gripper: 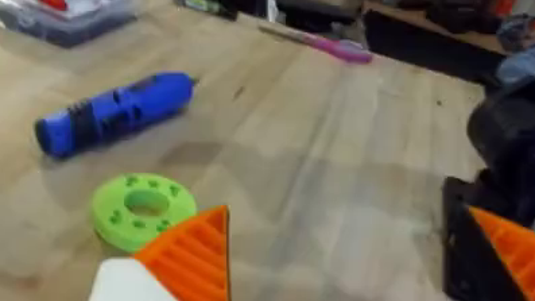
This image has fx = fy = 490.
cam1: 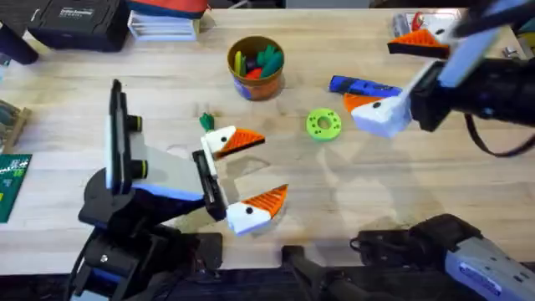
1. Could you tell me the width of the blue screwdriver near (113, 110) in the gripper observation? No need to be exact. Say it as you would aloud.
five centimetres
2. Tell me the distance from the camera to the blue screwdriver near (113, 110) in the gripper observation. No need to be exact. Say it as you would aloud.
fifty centimetres
